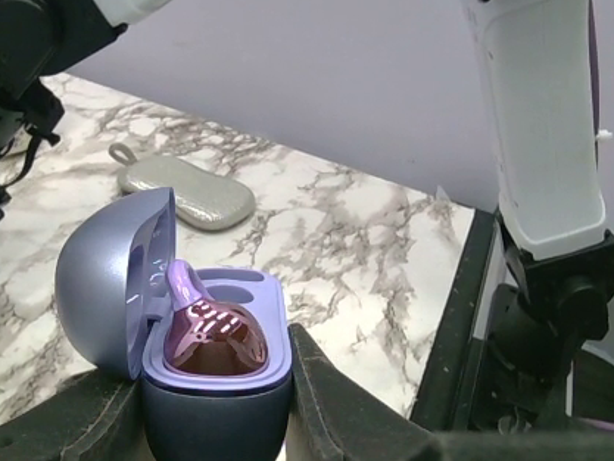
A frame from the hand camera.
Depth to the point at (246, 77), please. Approximately 80 cm.
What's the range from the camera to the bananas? Not visible.
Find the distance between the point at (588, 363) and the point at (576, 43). Approximately 32 cm.
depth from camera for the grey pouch Approximately 62 cm.
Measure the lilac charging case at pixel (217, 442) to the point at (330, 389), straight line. Approximately 2 cm.
